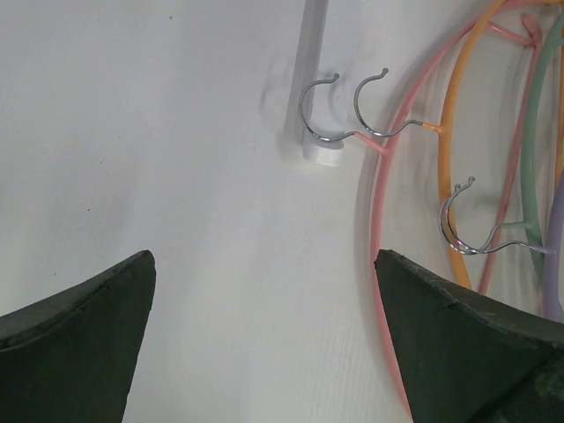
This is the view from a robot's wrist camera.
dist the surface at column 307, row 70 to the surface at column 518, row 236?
229 millimeters
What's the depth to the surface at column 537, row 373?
62 millimeters
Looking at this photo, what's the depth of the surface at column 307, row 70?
327 millimeters
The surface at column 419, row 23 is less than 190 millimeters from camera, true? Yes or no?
No
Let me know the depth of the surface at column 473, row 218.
322 millimeters
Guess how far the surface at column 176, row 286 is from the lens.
282 millimeters
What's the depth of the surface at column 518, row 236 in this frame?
325 millimeters
